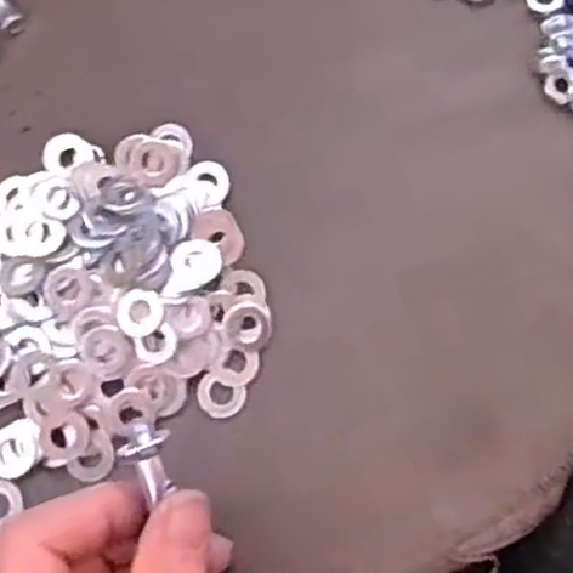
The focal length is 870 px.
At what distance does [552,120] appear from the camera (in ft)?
1.01

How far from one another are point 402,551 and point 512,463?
0.05m

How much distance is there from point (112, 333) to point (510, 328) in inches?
5.31

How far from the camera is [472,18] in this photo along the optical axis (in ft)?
1.03

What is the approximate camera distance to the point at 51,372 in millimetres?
296

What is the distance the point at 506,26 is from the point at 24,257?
0.629 feet

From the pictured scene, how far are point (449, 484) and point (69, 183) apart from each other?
0.545ft

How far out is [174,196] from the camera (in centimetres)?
30.6

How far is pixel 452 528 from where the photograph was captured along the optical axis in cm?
29.0

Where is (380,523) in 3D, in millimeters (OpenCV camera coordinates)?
(31, 78, 294)

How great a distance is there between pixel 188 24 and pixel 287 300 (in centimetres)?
11.2

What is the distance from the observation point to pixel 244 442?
300 mm

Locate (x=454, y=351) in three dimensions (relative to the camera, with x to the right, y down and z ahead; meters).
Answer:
(0.056, 0.022, 0.294)

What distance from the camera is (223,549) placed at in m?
0.28

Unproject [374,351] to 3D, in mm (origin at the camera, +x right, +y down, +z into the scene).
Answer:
(30, 22, 299)

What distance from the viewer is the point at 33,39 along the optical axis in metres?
0.32

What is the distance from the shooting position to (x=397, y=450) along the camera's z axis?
11.66 inches

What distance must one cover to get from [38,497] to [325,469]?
96 mm
